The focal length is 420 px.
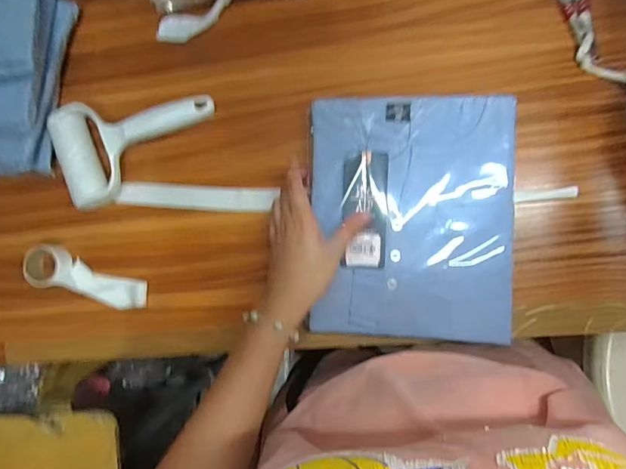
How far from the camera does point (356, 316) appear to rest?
442 mm

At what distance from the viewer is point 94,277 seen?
1.663 feet

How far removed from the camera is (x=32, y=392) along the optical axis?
0.60 m

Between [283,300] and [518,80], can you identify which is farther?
[518,80]

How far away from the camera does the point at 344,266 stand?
434 millimetres

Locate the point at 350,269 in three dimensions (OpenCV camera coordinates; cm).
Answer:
(3.9, 3.6, 43.3)

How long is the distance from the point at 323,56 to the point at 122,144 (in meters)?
0.26

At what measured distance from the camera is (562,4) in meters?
0.44

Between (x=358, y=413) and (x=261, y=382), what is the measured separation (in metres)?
0.09

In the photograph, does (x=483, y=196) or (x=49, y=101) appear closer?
(x=483, y=196)

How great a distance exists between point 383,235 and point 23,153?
1.375 ft

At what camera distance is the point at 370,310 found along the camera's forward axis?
43.9cm

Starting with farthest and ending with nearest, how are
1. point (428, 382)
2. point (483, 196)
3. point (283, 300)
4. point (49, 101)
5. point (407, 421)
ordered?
point (49, 101) > point (483, 196) > point (283, 300) > point (428, 382) > point (407, 421)

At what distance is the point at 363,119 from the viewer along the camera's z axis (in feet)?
1.45

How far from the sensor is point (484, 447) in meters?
0.20

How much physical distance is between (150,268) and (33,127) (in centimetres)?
20.4

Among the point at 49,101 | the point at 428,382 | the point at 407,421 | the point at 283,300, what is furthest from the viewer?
the point at 49,101

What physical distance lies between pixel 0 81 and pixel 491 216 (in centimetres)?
52.7

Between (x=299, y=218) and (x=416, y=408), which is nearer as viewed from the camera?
(x=416, y=408)

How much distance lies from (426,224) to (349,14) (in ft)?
0.90

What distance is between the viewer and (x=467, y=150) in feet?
1.39

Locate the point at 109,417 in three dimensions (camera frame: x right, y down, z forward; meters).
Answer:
(-0.246, 0.221, 0.512)

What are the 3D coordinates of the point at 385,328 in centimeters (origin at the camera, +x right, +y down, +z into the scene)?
(7.6, 9.8, 44.1)
